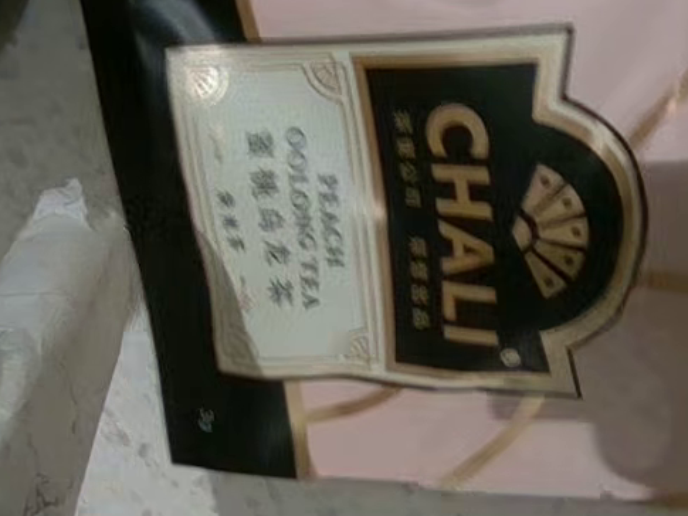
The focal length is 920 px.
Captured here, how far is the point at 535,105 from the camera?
0.386 feet

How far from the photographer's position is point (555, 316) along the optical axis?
12.7 centimetres

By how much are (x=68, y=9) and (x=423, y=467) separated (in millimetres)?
89

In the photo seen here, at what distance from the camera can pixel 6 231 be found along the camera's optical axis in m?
0.160

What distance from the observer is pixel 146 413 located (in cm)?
16.2

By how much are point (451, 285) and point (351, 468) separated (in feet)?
0.121

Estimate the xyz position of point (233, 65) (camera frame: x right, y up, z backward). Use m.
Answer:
(-0.015, 0.026, -0.129)

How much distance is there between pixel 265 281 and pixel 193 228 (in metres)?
0.013

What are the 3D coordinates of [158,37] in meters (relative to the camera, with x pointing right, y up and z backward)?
(-0.026, 0.031, -0.131)

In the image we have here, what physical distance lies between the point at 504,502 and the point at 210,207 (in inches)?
2.58

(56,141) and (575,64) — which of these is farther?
(56,141)

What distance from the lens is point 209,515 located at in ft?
0.539

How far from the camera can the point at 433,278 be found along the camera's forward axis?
0.131 metres

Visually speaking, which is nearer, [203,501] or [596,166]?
[596,166]

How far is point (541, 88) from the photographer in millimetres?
117

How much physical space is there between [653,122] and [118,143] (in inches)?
3.02

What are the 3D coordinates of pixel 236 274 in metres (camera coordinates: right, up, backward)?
(-0.016, -0.003, -0.140)

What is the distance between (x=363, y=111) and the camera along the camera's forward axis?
125mm

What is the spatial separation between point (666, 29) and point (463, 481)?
0.073 m

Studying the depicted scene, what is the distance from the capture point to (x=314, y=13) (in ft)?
0.405

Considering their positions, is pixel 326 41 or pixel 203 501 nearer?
pixel 326 41
